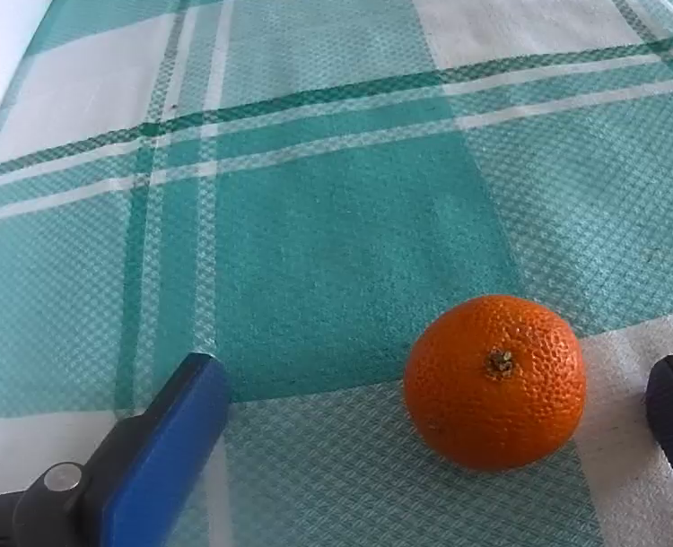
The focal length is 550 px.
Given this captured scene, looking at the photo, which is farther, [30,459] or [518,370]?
[30,459]

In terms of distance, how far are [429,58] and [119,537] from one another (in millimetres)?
162

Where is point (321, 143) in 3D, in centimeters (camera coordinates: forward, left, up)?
(15.9, 0.5, 3.8)

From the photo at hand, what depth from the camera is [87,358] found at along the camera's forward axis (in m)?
0.134

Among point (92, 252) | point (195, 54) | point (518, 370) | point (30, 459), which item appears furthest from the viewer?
point (195, 54)

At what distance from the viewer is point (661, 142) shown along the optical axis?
138 millimetres

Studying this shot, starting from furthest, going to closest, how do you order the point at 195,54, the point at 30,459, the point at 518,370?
the point at 195,54 > the point at 30,459 > the point at 518,370

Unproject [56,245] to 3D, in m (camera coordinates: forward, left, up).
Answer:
(0.157, 0.087, 0.006)

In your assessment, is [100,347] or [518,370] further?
[100,347]

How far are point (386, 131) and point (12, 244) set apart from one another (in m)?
0.127

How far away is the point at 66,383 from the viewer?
5.15 inches

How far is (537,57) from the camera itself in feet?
0.540

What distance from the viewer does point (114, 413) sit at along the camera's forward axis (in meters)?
0.125

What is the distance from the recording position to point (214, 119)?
0.173 metres

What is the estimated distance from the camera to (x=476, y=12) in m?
0.182

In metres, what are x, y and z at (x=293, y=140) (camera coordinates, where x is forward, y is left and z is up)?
(0.162, 0.013, 0.039)

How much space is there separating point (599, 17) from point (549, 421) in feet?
0.523

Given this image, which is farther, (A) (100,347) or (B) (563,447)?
(A) (100,347)

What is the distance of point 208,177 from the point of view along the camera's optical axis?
16.0cm

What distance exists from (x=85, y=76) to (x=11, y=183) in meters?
0.057

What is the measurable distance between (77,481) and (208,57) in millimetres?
162

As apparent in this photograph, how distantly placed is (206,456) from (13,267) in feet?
0.315

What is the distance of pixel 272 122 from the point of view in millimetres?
168
